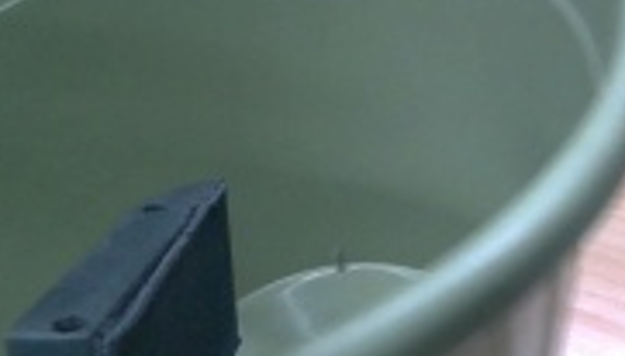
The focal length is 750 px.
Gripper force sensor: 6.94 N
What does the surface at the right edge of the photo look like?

It is a pale, pinkish surface that looks a bit like wood.

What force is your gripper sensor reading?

6.94 N

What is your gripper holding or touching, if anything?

Nothing that can be seen

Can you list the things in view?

A round green container, a dark blue gripper part, a pale pinkish surface

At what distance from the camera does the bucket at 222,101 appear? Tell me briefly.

About 28.3 cm.

